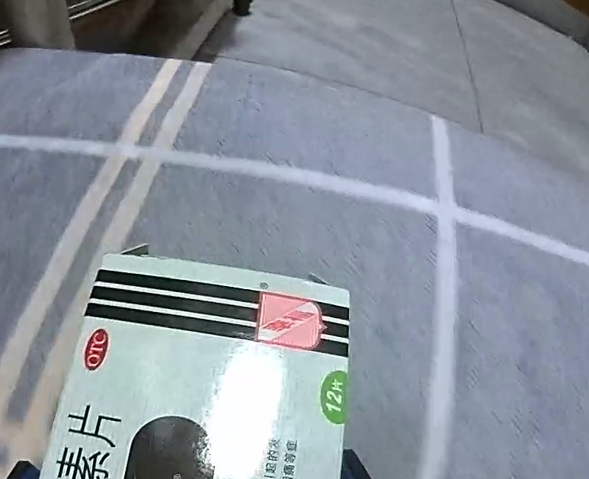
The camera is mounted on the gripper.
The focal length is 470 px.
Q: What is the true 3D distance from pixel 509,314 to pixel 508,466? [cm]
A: 6 centimeters
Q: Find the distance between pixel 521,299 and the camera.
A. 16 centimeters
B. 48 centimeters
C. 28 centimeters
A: A
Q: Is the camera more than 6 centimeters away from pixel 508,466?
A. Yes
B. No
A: A
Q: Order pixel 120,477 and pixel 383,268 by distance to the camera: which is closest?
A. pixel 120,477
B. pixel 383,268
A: A
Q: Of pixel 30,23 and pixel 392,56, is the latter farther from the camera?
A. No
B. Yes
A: B
